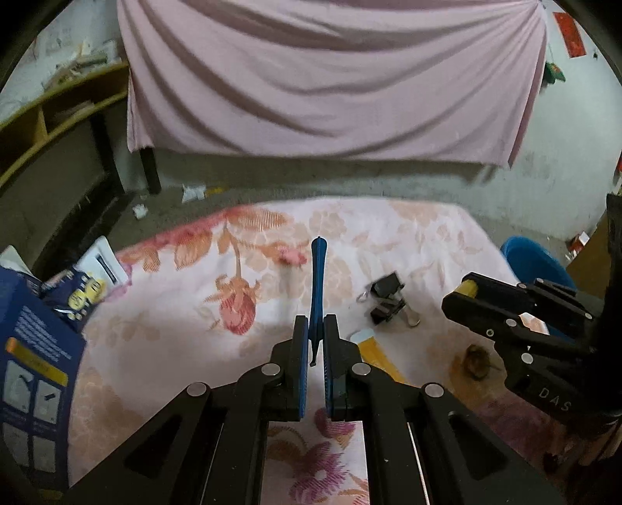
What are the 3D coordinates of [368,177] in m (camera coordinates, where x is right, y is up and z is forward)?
(0.266, 0.397, 1.053)

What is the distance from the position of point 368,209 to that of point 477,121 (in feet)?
3.258

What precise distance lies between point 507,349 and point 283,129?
89.9cm

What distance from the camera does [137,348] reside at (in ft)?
0.316

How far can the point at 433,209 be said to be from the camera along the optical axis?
22.3 cm

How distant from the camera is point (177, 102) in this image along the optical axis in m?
0.617

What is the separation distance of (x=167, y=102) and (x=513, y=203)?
1.915 metres

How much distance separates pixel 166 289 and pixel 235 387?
3.78 inches

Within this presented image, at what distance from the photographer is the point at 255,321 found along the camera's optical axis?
12.7 cm

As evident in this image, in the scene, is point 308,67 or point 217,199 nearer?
point 308,67

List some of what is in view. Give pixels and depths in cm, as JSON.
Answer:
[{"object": "blue strip", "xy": [317, 284], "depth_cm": 12.2}]

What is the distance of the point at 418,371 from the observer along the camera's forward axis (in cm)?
11.3

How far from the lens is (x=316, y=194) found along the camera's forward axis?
1.075m

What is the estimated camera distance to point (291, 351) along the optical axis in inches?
3.56

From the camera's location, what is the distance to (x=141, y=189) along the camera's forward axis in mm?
983

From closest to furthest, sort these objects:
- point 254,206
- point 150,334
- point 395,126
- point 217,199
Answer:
point 150,334 → point 254,206 → point 395,126 → point 217,199

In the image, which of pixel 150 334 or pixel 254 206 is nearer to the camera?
pixel 150 334

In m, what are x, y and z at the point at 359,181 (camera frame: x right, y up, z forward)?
(0.225, 0.379, 1.069)
